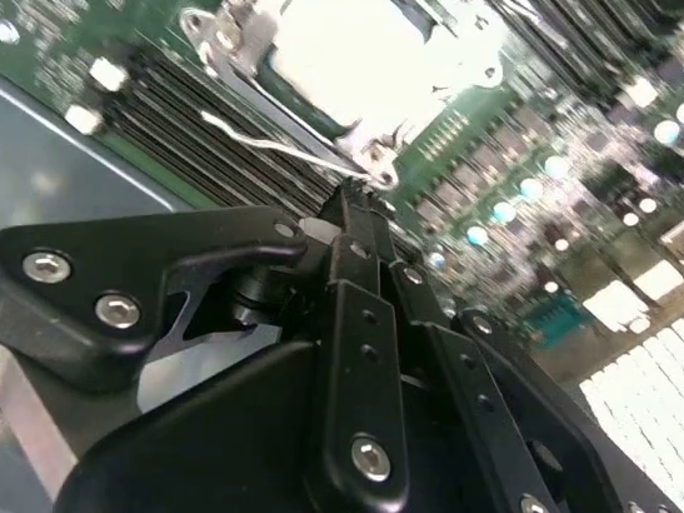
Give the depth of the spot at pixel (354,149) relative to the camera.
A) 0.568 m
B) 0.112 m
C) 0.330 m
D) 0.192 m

D

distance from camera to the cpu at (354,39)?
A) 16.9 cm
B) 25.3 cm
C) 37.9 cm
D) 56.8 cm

A

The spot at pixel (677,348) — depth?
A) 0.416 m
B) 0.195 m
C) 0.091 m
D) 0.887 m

B

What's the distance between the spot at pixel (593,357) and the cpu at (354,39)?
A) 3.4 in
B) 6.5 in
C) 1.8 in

B

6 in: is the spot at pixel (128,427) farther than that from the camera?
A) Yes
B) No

B

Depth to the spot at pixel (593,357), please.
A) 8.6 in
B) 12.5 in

A

